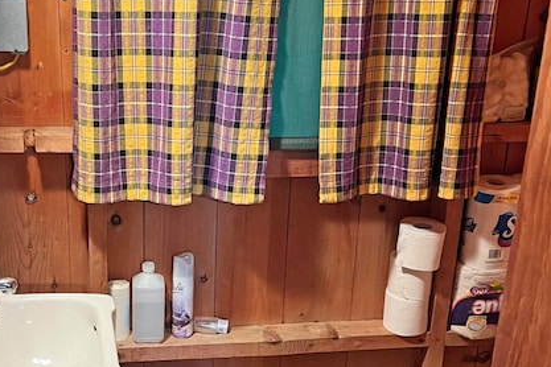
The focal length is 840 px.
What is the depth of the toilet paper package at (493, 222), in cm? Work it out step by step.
Endpoints: (494, 174), (482, 270)
Physical size ≈ 25.2 cm
Apparent size = √((494 − 482)² + (270 − 174)²) = 97 px
Distance = focal length × physical size ÷ apparent size = 840 × 25.2 ÷ 97 = 218.2 cm
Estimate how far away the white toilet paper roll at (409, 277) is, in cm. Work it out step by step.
Endpoints: (388, 273), (431, 288)
Physical size ≈ 12.2 cm
Apparent size = √((431 − 388)² + (288 − 273)²) = 46 px
Distance = focal length × physical size ÷ apparent size = 840 × 12.2 ÷ 46 = 222.8 cm
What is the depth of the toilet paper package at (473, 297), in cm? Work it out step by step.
Endpoints: (482, 269), (471, 340)
Physical size ≈ 19.3 cm
Apparent size = √((482 − 471)² + (340 − 269)²) = 72 px
Distance = focal length × physical size ÷ apparent size = 840 × 19.3 ÷ 72 = 225.2 cm
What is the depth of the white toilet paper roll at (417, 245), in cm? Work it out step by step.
Endpoints: (420, 217), (420, 272)
Physical size ≈ 14.5 cm
Apparent size = 272 − 217 = 55 px
Distance = focal length × physical size ÷ apparent size = 840 × 14.5 ÷ 55 = 221.5 cm
